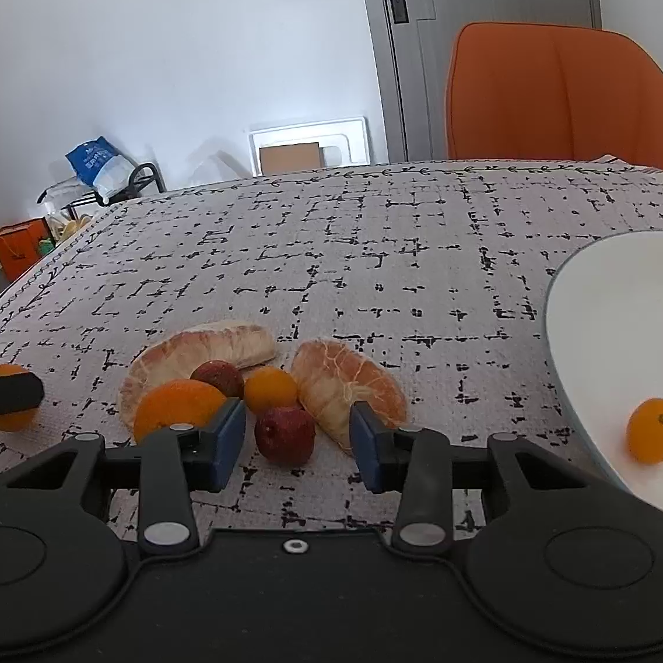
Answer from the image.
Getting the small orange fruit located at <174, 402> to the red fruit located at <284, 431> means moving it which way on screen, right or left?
Right.
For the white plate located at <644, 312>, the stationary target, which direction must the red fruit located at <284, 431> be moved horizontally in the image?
Right.
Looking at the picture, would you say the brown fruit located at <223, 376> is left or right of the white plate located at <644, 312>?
Left.
